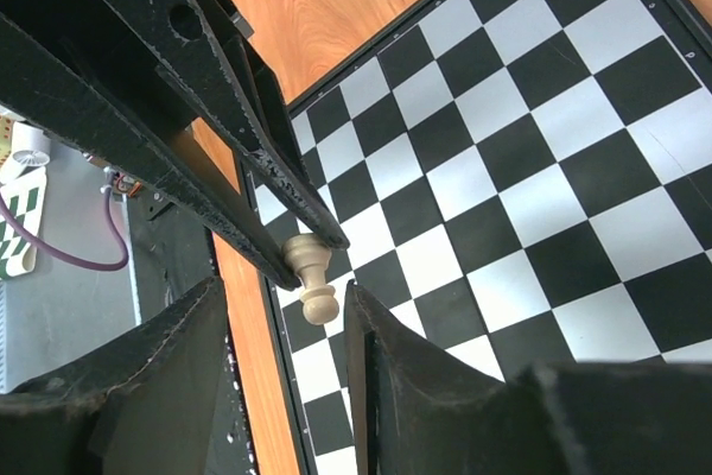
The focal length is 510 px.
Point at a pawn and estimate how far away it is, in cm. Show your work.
Position in the image: (306, 252)
Edge pixels: (300, 235), (330, 320)
Size in the image = √((330 − 300)² + (320 − 235)²) = 90 px
Physical size ≈ 2.7 cm
Distance = focal length × physical size ÷ size in the image = 510 × 2.7 ÷ 90 = 15.3 cm
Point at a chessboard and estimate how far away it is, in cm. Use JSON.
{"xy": [558, 178], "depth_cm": 27.4}
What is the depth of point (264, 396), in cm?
41.0
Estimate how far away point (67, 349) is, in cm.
62.9
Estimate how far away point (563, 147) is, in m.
0.275
